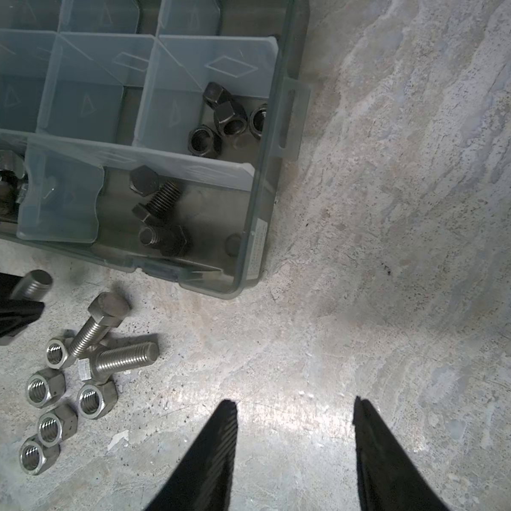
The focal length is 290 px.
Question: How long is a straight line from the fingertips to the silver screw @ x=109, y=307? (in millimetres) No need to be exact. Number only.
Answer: 171

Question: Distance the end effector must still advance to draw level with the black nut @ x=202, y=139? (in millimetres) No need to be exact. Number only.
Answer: 162

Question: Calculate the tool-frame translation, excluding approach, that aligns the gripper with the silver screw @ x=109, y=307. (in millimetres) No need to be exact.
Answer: left: 128; down: 39

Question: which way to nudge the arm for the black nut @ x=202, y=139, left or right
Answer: left

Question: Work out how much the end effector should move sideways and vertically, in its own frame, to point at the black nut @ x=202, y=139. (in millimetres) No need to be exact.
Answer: left: 62; up: 61

